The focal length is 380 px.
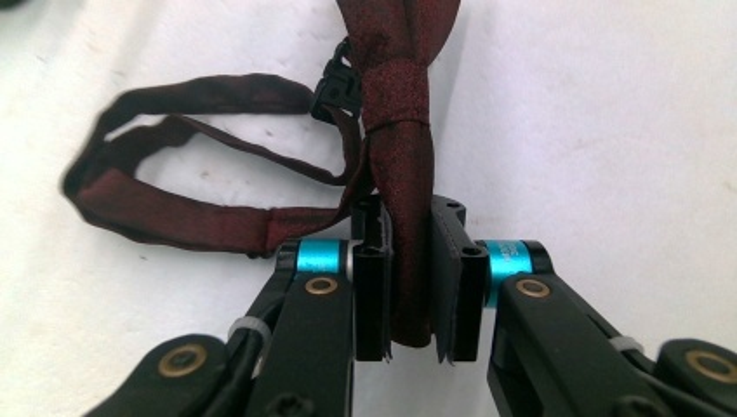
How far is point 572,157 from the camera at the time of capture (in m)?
0.123

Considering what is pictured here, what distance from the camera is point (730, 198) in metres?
0.114

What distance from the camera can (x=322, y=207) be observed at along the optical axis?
0.125 metres

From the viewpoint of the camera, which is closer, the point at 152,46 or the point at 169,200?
the point at 169,200

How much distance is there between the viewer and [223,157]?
0.140m

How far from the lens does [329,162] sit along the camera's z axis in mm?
134

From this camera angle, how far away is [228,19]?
0.150 metres

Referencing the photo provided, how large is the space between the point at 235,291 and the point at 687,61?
0.555ft

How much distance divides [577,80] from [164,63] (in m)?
0.155

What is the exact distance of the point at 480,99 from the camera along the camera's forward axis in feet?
0.426

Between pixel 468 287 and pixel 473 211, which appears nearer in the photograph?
pixel 468 287

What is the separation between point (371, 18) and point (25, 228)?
15.7 centimetres

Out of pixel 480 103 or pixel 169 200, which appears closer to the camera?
pixel 169 200

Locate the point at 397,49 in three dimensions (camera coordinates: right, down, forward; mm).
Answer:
(7, -37, 87)

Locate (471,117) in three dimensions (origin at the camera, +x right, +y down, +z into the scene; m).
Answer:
(0.035, -0.031, 0.129)

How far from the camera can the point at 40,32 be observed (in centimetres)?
16.2

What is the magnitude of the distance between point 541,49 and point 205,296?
0.145m

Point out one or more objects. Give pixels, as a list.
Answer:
- bow tie [395, 113]
